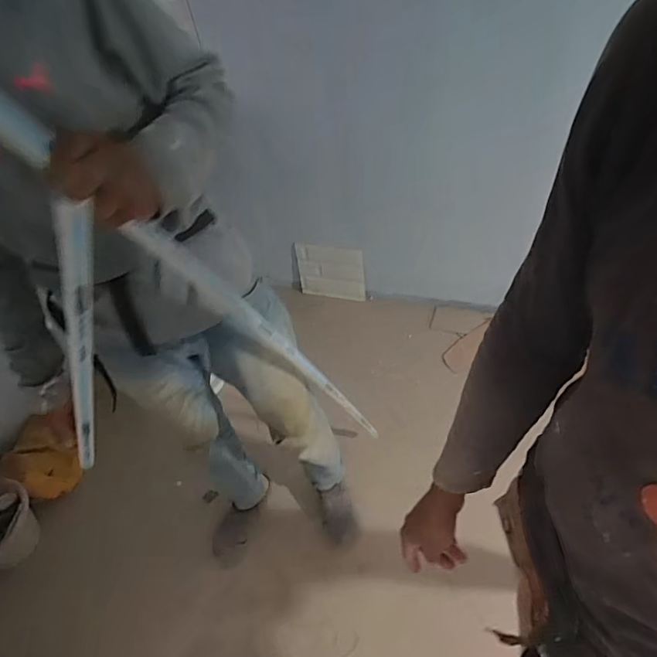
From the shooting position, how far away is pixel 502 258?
1610 millimetres

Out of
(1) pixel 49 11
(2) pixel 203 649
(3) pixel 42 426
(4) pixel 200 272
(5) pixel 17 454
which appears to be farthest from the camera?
(5) pixel 17 454

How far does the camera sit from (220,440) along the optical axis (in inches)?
46.01

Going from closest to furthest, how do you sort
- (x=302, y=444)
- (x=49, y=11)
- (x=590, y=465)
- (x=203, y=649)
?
(x=590, y=465) < (x=49, y=11) < (x=302, y=444) < (x=203, y=649)

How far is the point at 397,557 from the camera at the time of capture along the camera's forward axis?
125.7 centimetres

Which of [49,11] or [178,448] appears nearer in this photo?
[49,11]

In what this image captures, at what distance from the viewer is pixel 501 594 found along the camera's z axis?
3.851 feet

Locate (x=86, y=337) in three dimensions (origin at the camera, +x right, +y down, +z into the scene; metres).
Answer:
(-0.266, 0.010, 0.528)

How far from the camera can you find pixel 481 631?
1.139 meters

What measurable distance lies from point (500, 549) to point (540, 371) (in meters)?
0.932

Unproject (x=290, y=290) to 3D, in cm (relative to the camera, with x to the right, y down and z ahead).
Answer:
(-15.2, -15.2, 190.8)

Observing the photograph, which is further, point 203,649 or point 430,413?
point 430,413

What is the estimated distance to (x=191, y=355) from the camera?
833mm

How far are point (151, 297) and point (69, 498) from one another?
1129mm

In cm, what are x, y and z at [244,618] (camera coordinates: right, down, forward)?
(-21.0, 72.8, 120.3)

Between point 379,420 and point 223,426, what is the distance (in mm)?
541

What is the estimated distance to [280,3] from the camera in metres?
0.565

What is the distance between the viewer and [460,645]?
1.126m

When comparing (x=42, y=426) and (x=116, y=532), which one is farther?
(x=116, y=532)

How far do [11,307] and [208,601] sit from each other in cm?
88.4

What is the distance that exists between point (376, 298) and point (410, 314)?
0.154 m

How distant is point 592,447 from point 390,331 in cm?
144.6

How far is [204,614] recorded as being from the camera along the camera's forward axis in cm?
120.4
